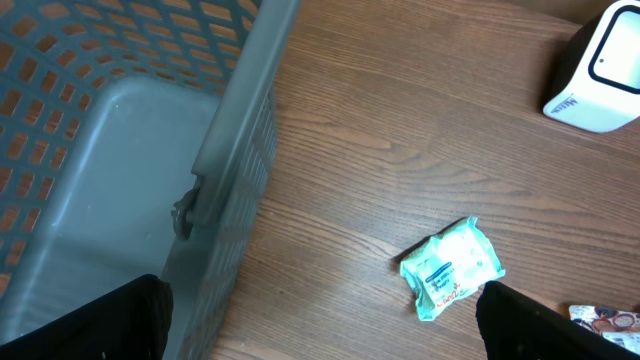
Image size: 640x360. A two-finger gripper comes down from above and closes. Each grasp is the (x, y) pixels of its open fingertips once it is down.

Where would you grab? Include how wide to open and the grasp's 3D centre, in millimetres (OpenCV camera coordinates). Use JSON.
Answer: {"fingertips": [[425, 231], [465, 300]], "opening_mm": 90, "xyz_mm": [146, 100, 383]}

